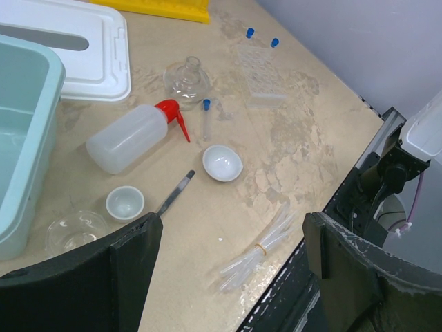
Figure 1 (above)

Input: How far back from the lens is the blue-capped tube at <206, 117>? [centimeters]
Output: Along the camera's viewing axis, the blue-capped tube at <206, 117> is 53.4cm out.
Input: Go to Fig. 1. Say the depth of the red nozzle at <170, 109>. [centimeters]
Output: The scene depth at the red nozzle at <170, 109> is 46.8cm.
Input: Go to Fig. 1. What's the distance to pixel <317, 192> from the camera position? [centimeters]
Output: Looking through the camera, pixel <317, 192> is about 53.1cm away.
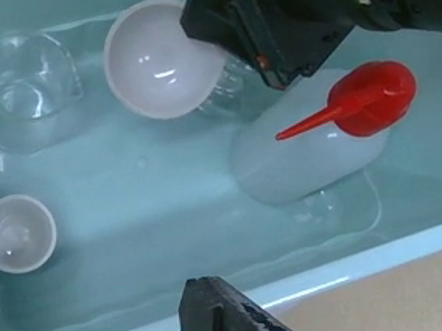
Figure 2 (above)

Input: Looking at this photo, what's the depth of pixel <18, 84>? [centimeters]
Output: From where the picture was taken, pixel <18, 84> is about 41.7cm away.
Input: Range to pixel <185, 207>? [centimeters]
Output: In camera coordinates, pixel <185, 207> has a depth of 44.8cm.
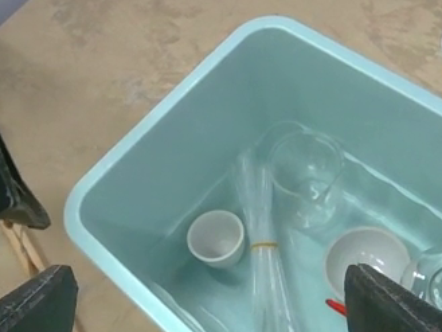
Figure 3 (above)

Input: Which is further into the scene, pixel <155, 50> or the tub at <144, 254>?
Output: When pixel <155, 50> and the tub at <144, 254> are compared by camera distance, the farther is pixel <155, 50>.
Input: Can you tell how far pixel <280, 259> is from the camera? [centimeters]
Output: Seen from the camera, pixel <280, 259> lies at a depth of 46.0cm.
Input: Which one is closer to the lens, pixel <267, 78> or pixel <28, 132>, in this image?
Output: Of pixel <267, 78> and pixel <28, 132>, the camera is closer to pixel <267, 78>.
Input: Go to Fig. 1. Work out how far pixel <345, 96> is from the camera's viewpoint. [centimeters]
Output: Pixel <345, 96> sits 70.1cm from the camera.
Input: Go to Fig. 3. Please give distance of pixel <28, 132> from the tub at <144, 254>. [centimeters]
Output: Between pixel <28, 132> and the tub at <144, 254>, the distance is 23.9cm.
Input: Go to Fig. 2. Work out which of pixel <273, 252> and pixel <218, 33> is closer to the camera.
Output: Looking at pixel <273, 252> and pixel <218, 33>, what sits nearer the lens is pixel <218, 33>.
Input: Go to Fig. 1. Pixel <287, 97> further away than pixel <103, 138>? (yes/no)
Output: Yes.
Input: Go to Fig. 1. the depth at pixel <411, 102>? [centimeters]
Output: Pixel <411, 102> sits 68.4cm from the camera.
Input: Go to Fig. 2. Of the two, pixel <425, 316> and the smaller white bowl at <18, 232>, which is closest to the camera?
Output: In the comparison between pixel <425, 316> and the smaller white bowl at <18, 232>, the closer to the camera is the smaller white bowl at <18, 232>.
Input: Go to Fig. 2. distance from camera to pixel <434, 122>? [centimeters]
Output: Pixel <434, 122> appears at a camera distance of 39.8cm.
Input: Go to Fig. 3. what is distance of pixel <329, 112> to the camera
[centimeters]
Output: The camera is separated from pixel <329, 112> by 44.5cm.
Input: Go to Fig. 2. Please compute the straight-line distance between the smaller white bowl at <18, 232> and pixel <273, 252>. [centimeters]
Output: The Euclidean distance from the smaller white bowl at <18, 232> to pixel <273, 252> measures 17.4cm.
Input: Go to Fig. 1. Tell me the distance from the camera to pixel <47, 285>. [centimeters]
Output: The estimated depth of pixel <47, 285> from the camera is 6.8cm.
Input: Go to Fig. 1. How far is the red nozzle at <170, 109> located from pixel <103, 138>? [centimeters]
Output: A string stretched from the red nozzle at <170, 109> to pixel <103, 138> would measure 11.2cm.
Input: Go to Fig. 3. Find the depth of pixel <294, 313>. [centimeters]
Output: Pixel <294, 313> has a depth from the camera of 45.3cm.
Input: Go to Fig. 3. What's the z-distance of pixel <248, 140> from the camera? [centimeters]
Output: The distance between the lens and pixel <248, 140> is 48.2cm.
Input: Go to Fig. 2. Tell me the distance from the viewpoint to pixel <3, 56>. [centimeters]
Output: The scene depth at pixel <3, 56> is 40.1cm.
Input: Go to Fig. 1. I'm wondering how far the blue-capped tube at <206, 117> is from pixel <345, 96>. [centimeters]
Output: Going straight from pixel <345, 96> to the blue-capped tube at <206, 117> covers 38.1cm.
